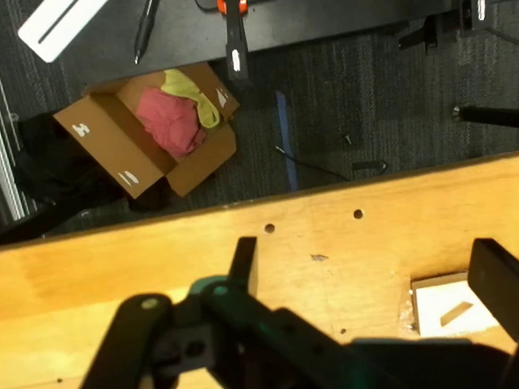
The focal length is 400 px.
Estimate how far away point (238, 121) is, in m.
1.25
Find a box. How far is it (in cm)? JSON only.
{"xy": [100, 120], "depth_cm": 102.4}
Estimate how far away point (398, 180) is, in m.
0.35
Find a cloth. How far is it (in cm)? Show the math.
Position in the image: (167, 114)
Edge pixels: (152, 135), (191, 100)
Span in the image = sqrt((191 - 152)^2 + (135 - 100)^2) = 52 px
Real span: about 16.2 cm
Depth = focal length * real span / span in the image = 400 * 16.2 / 52 = 124.6 cm
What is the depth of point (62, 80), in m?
1.21
